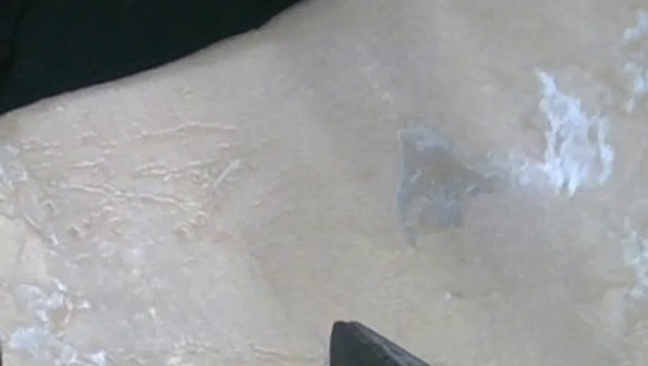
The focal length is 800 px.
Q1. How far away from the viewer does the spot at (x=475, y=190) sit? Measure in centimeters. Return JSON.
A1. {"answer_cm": 23.4}

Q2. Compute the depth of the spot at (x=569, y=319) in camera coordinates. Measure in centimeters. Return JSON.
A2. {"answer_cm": 23.3}

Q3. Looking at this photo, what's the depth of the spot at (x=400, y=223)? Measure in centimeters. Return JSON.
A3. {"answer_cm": 23.5}

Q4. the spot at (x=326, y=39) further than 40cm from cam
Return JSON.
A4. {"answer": false}

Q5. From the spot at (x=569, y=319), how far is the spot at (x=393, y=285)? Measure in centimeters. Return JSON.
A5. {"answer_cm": 4.7}

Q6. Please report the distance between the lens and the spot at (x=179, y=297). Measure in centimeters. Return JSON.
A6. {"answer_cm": 24.1}

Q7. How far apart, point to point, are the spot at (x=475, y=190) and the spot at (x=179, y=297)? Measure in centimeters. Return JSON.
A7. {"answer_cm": 9.1}

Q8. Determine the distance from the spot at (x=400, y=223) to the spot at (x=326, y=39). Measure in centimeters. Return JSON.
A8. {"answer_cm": 5.7}

